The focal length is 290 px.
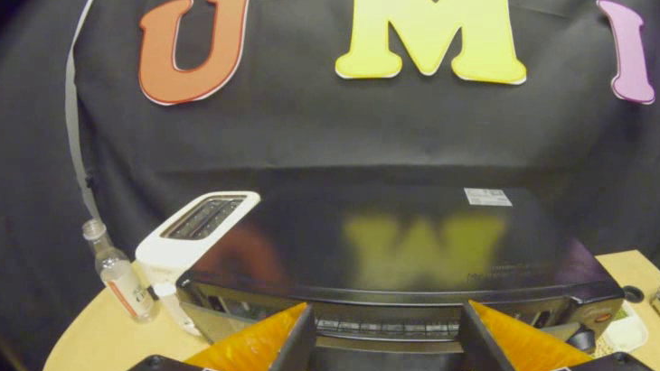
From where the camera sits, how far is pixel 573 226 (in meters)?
0.467

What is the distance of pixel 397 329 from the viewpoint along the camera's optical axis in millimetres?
148

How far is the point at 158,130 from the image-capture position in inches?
21.41

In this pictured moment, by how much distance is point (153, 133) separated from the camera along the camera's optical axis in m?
0.548

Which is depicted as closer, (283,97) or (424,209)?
(424,209)

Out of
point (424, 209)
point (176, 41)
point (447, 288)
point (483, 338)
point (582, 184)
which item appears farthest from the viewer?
point (176, 41)

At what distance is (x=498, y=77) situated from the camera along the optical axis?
0.423 m

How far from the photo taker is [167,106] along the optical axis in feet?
1.729

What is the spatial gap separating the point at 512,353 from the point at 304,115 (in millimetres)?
491

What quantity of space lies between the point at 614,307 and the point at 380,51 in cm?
51.7

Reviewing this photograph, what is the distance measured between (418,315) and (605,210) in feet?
2.110

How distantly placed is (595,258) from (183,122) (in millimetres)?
672

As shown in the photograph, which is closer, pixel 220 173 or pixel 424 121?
pixel 424 121

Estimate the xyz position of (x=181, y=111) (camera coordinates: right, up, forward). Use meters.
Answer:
(-0.316, 0.174, 0.527)

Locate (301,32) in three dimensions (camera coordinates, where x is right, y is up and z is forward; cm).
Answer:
(-6.7, 31.8, 46.2)

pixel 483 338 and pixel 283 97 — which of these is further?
pixel 283 97

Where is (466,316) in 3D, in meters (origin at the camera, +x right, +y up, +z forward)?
(0.064, -0.074, 0.117)

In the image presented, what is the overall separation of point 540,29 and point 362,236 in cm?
56.8

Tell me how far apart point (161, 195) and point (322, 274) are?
55.8 cm

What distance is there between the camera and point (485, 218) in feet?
0.780

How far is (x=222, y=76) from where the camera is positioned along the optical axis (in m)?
0.498

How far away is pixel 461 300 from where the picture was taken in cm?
14.3

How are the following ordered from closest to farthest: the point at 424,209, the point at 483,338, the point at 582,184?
the point at 483,338 < the point at 424,209 < the point at 582,184
